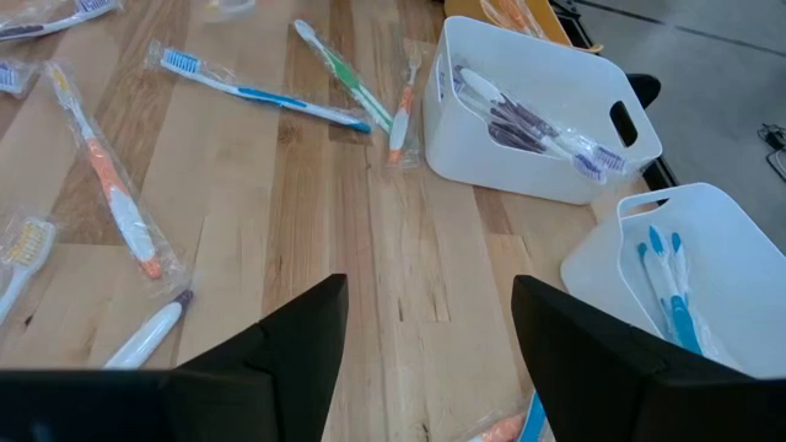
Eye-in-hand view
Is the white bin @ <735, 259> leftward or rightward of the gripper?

That's right.

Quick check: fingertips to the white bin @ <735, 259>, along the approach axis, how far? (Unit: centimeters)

I'd say 19.8 cm.

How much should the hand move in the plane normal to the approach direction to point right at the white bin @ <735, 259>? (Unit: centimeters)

Aligning the claw with the white bin @ <735, 259> in the gripper frame takes 27.1 cm right and 8.7 cm down.

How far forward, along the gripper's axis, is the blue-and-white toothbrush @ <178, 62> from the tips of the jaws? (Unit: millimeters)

278 mm forward.

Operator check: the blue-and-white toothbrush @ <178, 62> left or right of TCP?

I'm going with left.

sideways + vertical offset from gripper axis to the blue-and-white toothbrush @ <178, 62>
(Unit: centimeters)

It's 19.7 cm left and 6.6 cm up in the gripper's frame.

